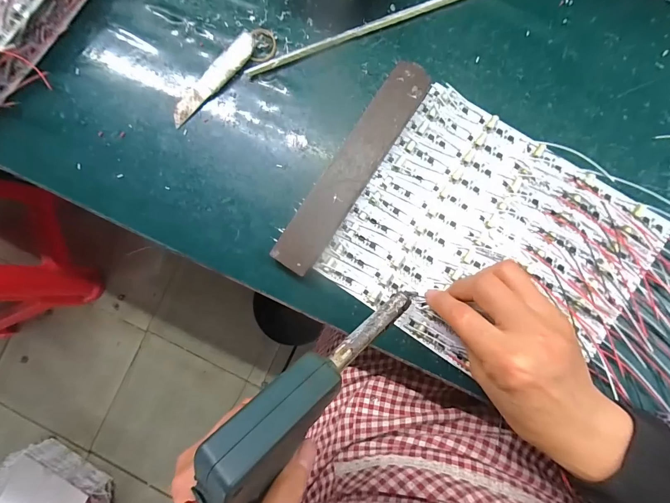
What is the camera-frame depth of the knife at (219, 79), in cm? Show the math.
Opposite edges: (254, 38), (173, 119)
Actual size across the line of sight ~ 10.4 cm
Size in pixels = sqrt((254 - 173)**2 + (119 - 38)**2) = 115 px
Focal length ~ 330 px
Depth = focal length * actual size / size in pixels = 330 * 10.4 / 115 = 29.8 cm
